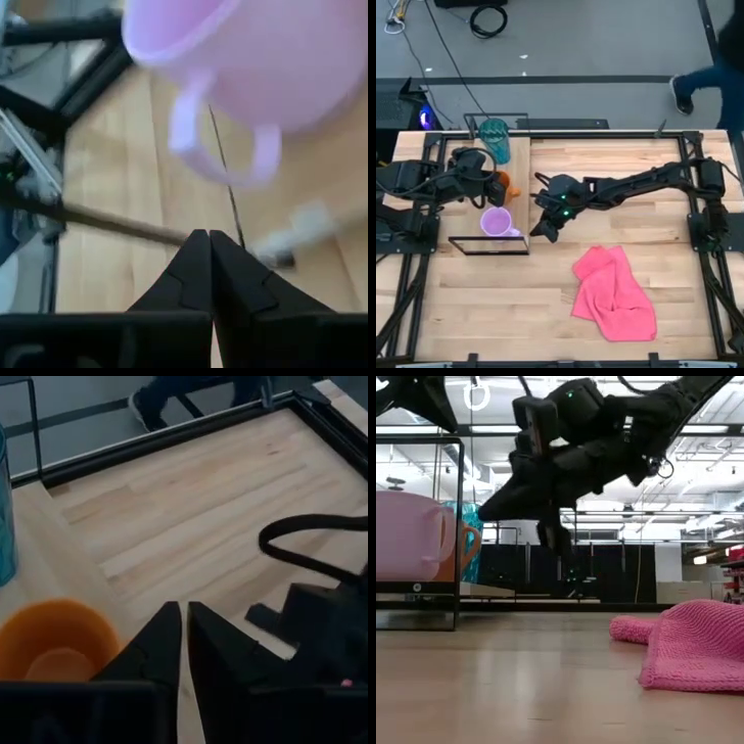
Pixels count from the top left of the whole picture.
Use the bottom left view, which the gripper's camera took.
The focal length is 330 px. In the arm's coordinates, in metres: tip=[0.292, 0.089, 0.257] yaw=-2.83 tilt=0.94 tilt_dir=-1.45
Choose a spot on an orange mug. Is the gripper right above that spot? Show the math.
Orange mug: pixel (46, 644)
Going straight down, the gripper lands at: (98, 722)
Offset right in the image ≈ -0.057 m
Offset up in the image ≈ 0.053 m
Image right, in the arm's axes = (cos(yaw), sin(yaw)) = (cos(-2.83), sin(-2.83)) = (-0.952, -0.307)
Image up, in the arm's axes = (-sin(yaw), cos(yaw)) = (0.307, -0.952)
Move = offset right × image right + offset up × image up = -0.057 × (-0.952, -0.307) + 0.053 × (0.307, -0.952) = (0.071, -0.033) m
New position = tip + move = (0.292, 0.089) + (0.071, -0.033) = (0.363, 0.056) m
Length of the move = √(0.071² + (-0.033)²) = 0.078 m
Lined up (within 0.02 m)? 0.078 ≥ 0.02, so no
